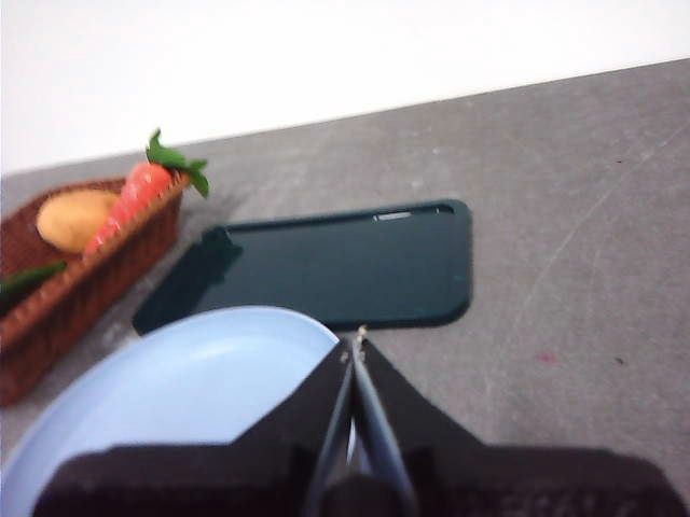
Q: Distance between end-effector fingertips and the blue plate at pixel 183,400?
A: Roughly 22.8 cm
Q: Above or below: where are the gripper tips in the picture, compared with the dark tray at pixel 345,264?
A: Below
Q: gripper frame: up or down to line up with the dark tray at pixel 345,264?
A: Down
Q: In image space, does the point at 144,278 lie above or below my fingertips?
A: Above
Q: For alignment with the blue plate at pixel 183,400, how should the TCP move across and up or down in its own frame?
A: Left 11.0 cm / down 12.7 cm
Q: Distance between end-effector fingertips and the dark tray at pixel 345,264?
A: Roughly 27.6 cm
